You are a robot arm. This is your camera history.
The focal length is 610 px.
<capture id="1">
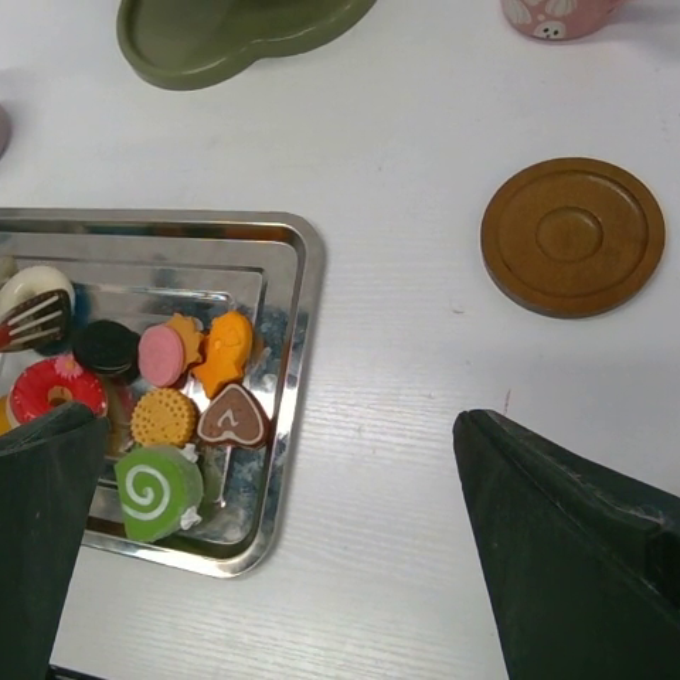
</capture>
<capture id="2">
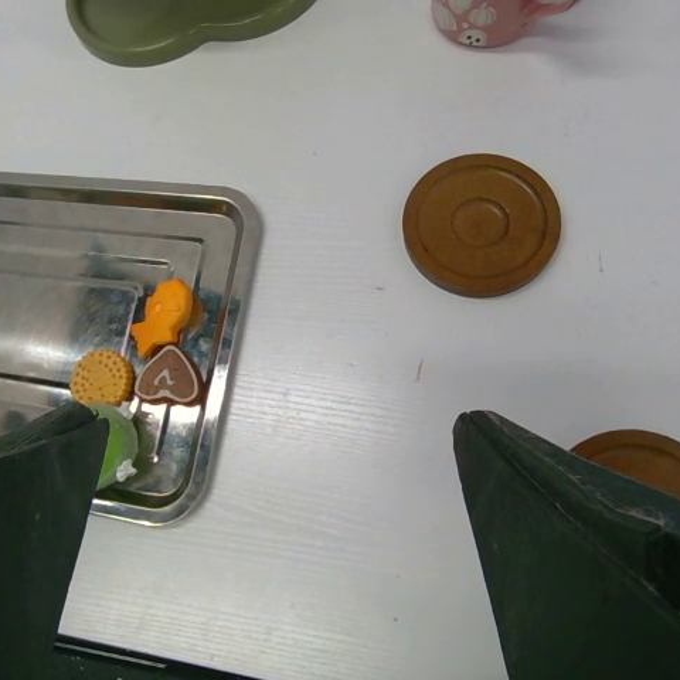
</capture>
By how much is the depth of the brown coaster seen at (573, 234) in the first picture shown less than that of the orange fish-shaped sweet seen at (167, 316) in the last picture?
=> 5.9 centimeters
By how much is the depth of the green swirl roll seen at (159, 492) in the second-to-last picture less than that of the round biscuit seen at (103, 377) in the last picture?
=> 5.9 centimeters
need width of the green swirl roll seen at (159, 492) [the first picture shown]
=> 5.3 centimeters
